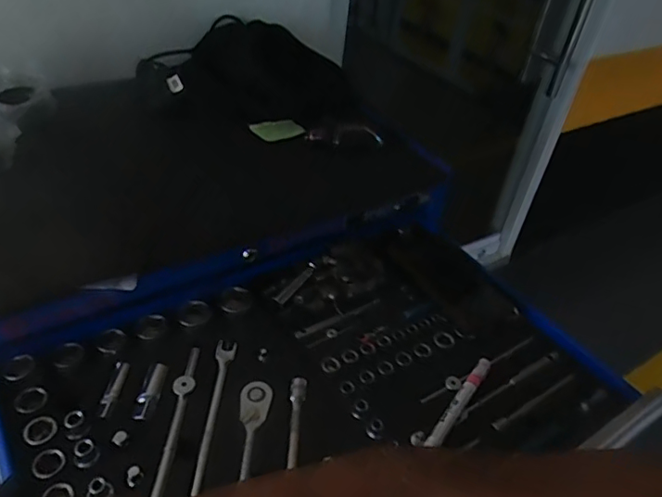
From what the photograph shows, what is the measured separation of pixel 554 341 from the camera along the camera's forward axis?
0.643 metres

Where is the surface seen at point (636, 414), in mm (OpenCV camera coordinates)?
(306, 167, 533)

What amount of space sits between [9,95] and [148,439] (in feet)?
1.838

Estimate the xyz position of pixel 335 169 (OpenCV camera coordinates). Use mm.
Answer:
(6, -121, 810)

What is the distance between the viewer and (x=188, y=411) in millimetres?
535

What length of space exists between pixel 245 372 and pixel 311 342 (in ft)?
0.276

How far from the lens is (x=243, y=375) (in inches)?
22.86

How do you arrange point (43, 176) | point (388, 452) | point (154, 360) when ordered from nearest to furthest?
1. point (388, 452)
2. point (154, 360)
3. point (43, 176)

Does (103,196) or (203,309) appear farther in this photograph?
(103,196)

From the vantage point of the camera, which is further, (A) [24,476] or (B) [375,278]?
(B) [375,278]

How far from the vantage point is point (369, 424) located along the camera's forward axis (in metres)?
0.535

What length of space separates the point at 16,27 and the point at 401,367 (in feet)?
2.350

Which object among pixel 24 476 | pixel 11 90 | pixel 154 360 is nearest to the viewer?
pixel 24 476

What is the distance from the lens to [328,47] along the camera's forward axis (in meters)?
1.095

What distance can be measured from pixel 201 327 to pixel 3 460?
8.77 inches

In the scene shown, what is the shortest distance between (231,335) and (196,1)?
2.076 feet

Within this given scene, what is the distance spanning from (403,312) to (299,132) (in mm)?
333

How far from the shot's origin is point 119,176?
71.2 cm

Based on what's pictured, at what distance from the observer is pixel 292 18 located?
3.368 feet

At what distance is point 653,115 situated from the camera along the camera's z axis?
205.2cm

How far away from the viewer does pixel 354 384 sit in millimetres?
566

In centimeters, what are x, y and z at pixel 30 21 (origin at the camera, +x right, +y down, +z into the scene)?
(-43.9, -33.1, 77.5)

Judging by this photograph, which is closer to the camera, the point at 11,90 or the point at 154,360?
the point at 154,360
